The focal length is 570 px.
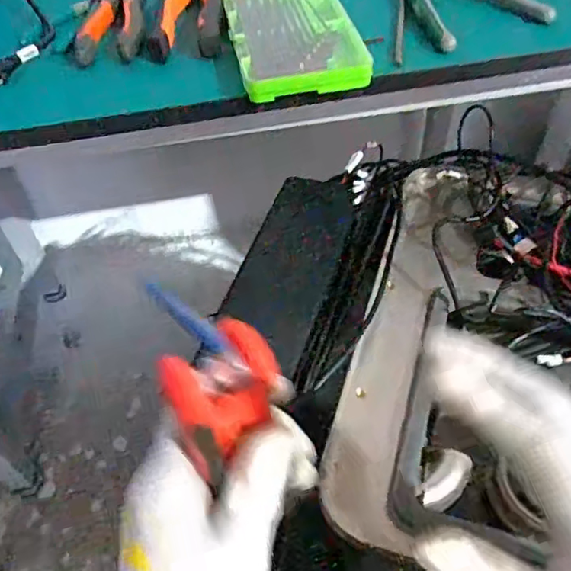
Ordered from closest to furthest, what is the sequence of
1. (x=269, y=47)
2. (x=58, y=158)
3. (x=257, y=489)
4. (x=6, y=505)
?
(x=257, y=489)
(x=269, y=47)
(x=6, y=505)
(x=58, y=158)

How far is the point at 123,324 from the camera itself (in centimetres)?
141.4

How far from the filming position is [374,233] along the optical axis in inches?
20.78

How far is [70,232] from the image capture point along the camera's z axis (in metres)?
1.299

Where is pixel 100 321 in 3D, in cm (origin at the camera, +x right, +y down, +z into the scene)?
(-44.7, 8.6, 138.9)

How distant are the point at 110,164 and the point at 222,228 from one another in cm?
29.2

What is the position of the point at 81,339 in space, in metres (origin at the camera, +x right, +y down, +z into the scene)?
(-0.485, 0.128, 1.373)

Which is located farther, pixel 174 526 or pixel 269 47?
pixel 269 47

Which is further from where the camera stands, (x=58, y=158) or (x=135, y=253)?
(x=135, y=253)

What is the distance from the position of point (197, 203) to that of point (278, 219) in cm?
81.8

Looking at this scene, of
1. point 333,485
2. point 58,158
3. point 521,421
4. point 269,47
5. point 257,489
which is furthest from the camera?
point 58,158

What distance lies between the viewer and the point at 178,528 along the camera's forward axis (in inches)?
9.37

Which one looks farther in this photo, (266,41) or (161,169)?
(161,169)

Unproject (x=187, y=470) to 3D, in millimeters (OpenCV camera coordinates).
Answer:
(-41, 78, 245)

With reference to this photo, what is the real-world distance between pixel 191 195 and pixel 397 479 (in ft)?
3.455

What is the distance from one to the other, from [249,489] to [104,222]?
1188 mm

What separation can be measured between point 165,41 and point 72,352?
104.3 cm

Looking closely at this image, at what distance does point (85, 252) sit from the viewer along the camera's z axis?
1327 millimetres

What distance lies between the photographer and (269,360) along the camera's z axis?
0.739ft

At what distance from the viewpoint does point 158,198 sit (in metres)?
1.325

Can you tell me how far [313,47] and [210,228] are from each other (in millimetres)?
946

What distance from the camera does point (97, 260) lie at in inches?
53.05

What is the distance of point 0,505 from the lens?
969 millimetres
